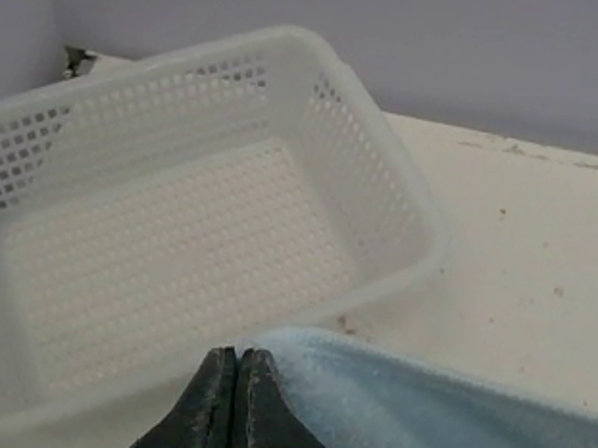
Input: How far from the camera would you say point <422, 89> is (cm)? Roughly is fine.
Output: 72 centimeters
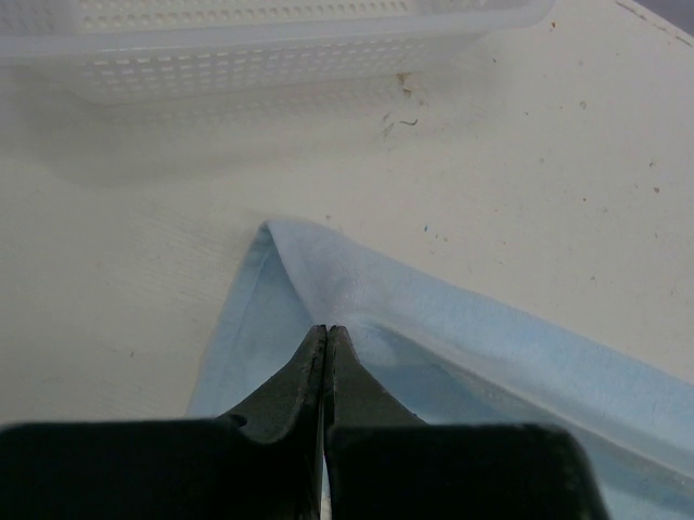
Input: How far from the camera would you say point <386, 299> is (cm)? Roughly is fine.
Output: 31 centimeters
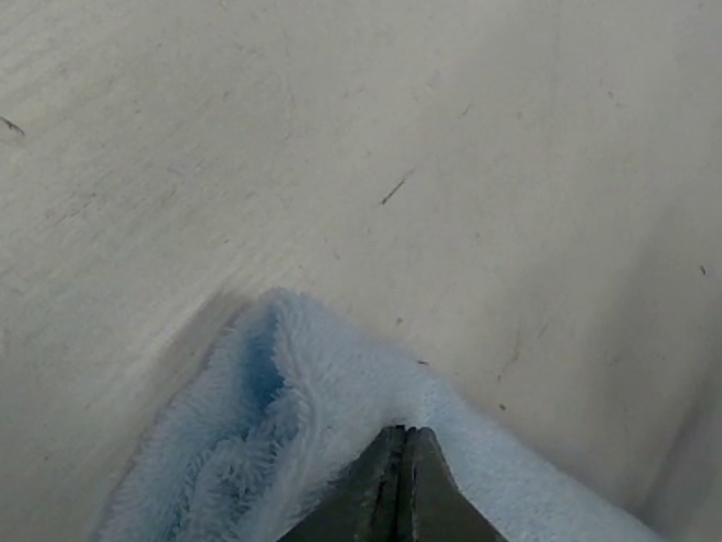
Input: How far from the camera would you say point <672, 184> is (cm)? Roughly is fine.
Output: 25 centimeters
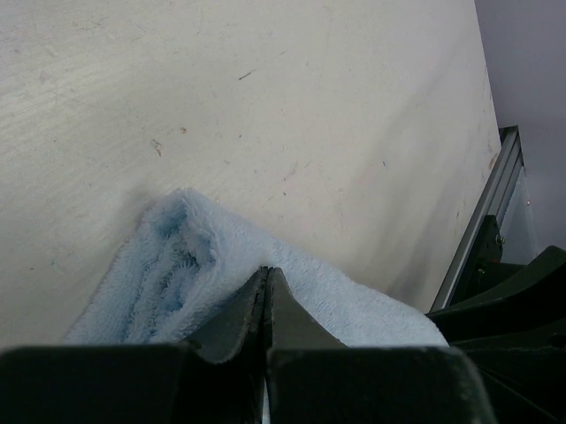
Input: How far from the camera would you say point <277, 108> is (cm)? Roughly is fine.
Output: 19 centimeters
